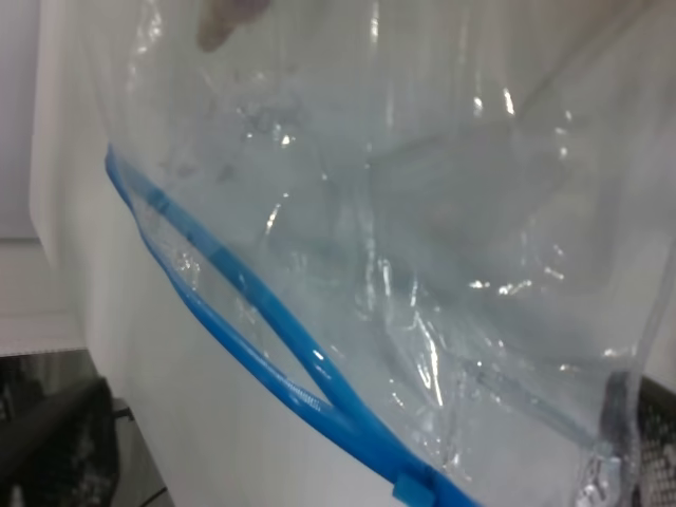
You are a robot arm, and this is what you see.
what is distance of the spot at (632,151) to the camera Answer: Close to 0.144m.
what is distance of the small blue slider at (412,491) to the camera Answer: Close to 0.146m.
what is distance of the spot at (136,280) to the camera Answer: Close to 0.436m.
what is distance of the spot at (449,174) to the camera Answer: Close to 0.191m.
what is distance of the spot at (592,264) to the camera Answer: Close to 0.153m.
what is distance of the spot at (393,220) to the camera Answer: Close to 0.213m.
